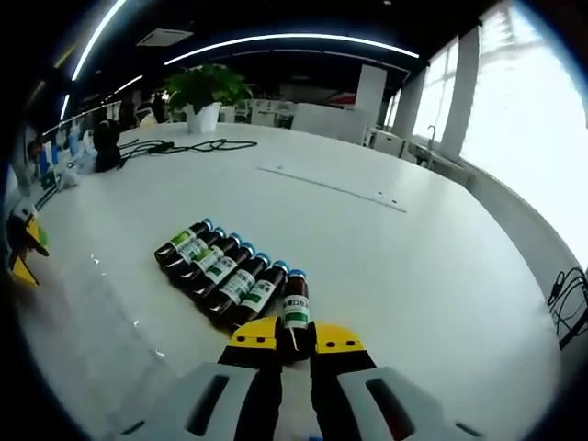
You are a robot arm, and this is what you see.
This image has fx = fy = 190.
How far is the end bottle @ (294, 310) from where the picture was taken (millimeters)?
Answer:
108 millimetres
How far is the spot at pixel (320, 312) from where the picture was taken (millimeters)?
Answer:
139 millimetres
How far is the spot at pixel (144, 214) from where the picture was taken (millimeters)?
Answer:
198 millimetres
